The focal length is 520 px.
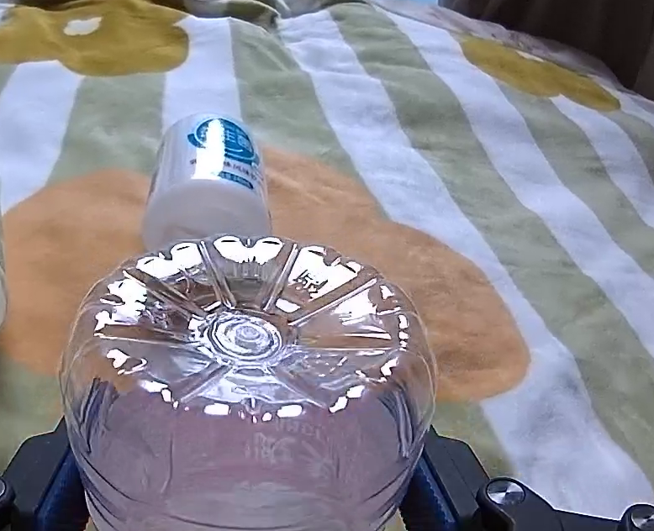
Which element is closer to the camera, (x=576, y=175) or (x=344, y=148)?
(x=344, y=148)

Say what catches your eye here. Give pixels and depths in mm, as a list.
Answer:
- blue label (237, 144): 259 mm

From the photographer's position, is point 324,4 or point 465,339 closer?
point 465,339

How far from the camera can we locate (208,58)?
0.48m

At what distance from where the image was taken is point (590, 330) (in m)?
0.28

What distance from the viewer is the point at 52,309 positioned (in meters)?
0.21

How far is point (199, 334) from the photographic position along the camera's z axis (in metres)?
0.07

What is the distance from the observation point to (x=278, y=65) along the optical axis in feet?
1.62

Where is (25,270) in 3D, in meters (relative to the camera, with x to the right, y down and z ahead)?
(-0.148, 0.003, 0.226)

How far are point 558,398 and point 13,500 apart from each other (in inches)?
9.34

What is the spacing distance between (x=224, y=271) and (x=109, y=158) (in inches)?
10.80

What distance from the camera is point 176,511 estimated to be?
0.221 ft

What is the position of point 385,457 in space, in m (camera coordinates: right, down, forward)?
(0.010, 0.030, 0.076)

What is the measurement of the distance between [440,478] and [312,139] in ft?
1.12

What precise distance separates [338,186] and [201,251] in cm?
26.1

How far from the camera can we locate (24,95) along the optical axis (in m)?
0.36

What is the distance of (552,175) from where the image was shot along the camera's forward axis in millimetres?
449

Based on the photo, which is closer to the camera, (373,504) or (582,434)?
(373,504)
